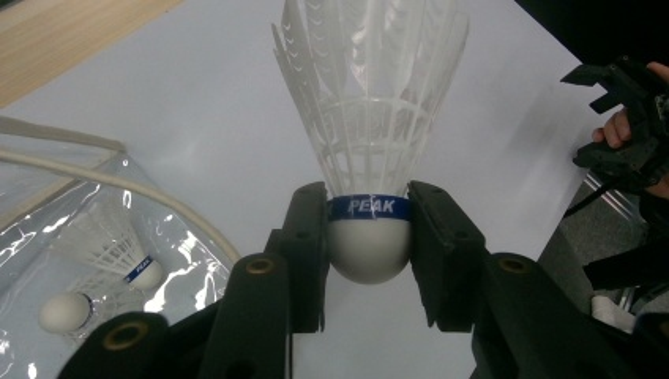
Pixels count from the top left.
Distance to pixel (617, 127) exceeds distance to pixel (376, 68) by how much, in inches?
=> 11.8 in
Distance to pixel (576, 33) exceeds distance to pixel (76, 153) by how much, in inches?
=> 9.1 in
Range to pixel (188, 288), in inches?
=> 12.1 in
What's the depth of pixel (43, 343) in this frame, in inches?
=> 10.7 in
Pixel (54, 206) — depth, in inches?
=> 11.5 in
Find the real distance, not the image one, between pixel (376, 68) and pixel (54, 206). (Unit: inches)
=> 13.1 in
